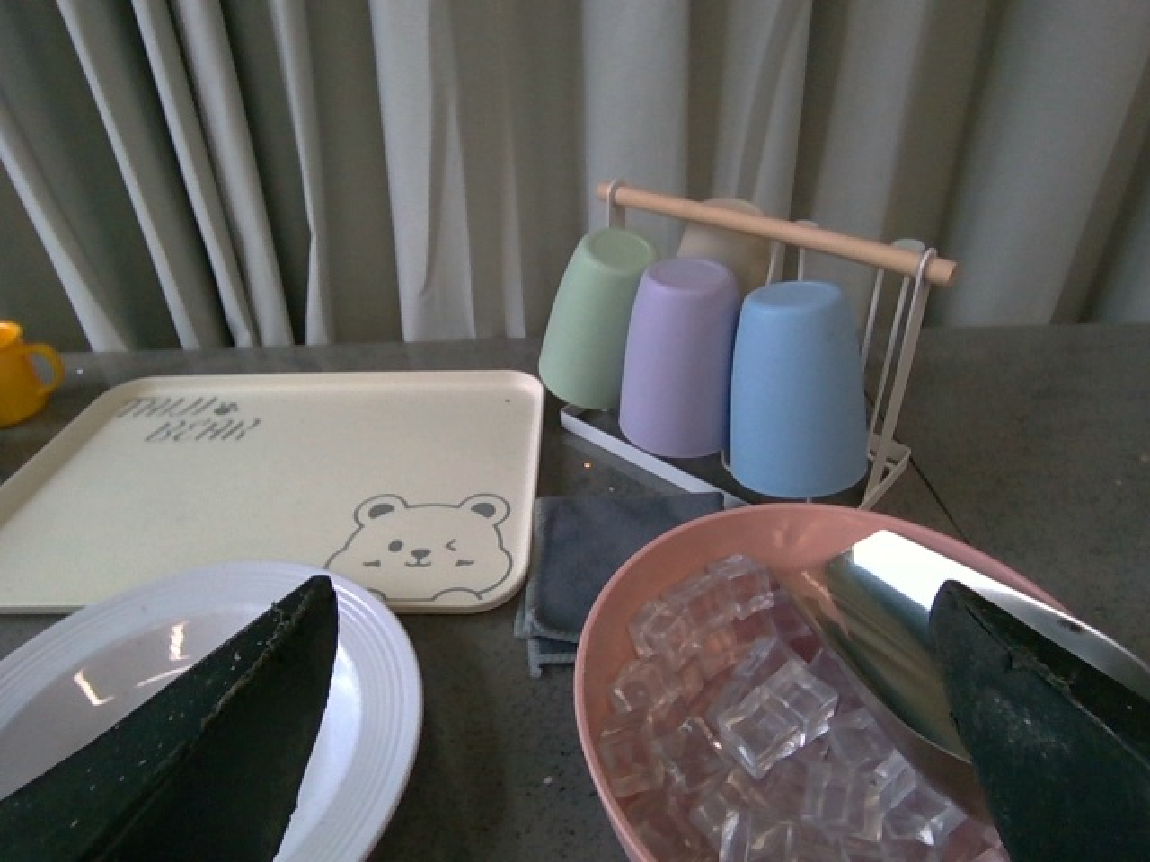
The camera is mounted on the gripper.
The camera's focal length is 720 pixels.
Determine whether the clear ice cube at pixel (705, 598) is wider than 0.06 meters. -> no
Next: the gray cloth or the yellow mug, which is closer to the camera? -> the gray cloth
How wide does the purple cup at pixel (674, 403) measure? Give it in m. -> 0.061 meters
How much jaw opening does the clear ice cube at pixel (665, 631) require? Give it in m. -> 0.029 meters
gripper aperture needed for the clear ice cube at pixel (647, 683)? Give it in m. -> 0.021 meters
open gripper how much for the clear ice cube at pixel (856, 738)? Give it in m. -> 0.019 meters
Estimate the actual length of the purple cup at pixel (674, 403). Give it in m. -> 0.117 meters
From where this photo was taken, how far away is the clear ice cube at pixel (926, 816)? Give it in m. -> 0.238 meters
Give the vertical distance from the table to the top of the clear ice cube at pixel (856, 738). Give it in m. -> 0.062 meters
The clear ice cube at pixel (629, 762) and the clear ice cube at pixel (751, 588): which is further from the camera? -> the clear ice cube at pixel (751, 588)
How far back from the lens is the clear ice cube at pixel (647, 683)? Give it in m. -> 0.283 meters
